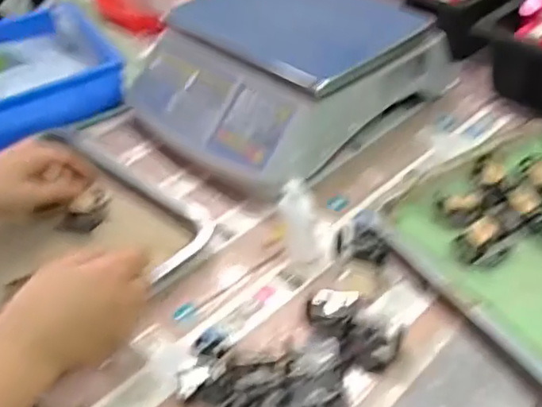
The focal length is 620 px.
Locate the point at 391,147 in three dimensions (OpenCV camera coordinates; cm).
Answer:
(14.0, -6.5, 71.0)

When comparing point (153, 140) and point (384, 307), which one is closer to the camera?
point (384, 307)

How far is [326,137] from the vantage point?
63.2 cm

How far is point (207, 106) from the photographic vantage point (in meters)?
0.707

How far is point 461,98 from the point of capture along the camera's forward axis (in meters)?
0.761

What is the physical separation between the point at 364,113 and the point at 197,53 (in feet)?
0.711

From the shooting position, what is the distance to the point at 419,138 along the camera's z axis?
713 millimetres

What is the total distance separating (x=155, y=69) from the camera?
0.781 m

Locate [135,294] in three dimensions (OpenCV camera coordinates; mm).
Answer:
(-99, 67, 471)

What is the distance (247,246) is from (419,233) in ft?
0.546

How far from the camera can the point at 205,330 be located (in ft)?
1.744

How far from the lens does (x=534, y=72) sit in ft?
2.230

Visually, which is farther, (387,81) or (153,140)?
(153,140)

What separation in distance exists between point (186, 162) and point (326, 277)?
24.1 centimetres

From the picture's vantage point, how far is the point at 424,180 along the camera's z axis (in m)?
0.617

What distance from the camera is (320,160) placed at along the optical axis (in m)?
0.648

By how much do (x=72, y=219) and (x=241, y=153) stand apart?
7.06 inches

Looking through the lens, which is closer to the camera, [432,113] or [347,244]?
[347,244]

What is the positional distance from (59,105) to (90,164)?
0.170 m

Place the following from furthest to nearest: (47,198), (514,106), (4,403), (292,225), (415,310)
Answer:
(514,106) → (47,198) → (292,225) → (415,310) → (4,403)

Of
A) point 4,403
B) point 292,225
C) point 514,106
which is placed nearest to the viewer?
point 4,403

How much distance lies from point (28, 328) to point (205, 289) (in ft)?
0.639

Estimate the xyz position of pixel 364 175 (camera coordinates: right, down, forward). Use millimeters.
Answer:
(103, -31, 673)
